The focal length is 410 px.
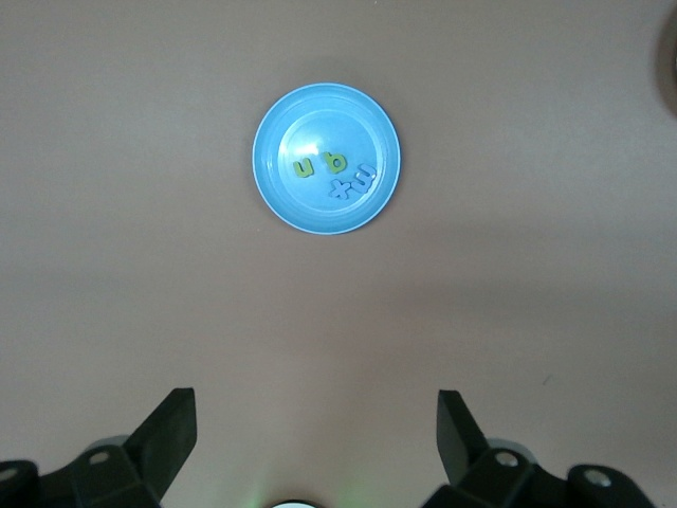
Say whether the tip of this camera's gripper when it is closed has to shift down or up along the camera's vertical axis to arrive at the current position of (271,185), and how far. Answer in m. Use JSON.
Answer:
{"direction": "up", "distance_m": 0.163}

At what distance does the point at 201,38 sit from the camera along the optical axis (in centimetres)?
54.7

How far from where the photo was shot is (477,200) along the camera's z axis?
58.1 cm

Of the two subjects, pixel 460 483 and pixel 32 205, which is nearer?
pixel 460 483

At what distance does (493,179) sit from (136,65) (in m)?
0.517

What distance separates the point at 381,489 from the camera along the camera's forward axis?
679 mm

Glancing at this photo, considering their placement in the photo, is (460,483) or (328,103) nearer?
(460,483)

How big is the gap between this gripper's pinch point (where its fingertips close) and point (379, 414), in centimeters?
52.6

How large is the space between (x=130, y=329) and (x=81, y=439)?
0.221 m

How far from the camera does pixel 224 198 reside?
589mm

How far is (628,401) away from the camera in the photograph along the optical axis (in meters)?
0.636

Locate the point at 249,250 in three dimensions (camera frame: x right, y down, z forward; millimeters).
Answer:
(-136, -12, 604)

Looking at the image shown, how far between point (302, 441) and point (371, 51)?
0.597 meters

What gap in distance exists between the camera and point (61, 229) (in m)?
0.604

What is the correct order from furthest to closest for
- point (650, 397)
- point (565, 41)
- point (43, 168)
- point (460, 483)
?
point (650, 397)
point (43, 168)
point (565, 41)
point (460, 483)

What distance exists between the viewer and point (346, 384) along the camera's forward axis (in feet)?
2.109

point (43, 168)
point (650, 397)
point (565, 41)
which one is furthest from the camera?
point (650, 397)

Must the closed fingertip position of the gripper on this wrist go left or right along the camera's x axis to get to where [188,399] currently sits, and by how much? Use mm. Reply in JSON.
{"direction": "left", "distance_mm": 44}

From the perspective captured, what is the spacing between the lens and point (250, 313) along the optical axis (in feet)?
2.044

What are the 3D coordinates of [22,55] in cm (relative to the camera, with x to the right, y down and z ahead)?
(-43.6, -27.7, 55.7)

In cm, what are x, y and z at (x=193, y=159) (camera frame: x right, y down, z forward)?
(-21.1, -14.1, 57.9)

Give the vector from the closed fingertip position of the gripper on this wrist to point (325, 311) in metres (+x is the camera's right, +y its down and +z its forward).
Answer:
(-0.015, 0.018, 0.455)

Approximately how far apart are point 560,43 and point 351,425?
62.8cm

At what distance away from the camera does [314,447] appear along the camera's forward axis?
66.7 centimetres

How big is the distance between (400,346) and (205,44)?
50.9 centimetres

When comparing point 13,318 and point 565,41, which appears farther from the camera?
point 13,318

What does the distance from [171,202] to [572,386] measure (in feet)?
2.195
